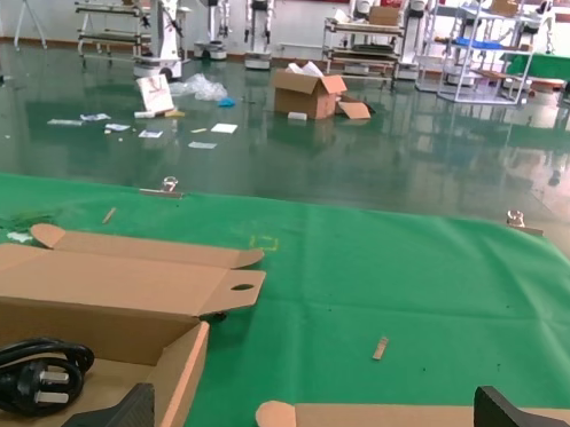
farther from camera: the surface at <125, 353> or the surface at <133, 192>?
surface at <133, 192>
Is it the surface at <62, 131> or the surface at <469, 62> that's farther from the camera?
surface at <469, 62>
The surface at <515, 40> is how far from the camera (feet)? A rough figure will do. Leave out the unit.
15
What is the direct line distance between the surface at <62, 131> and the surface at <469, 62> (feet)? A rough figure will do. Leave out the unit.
13
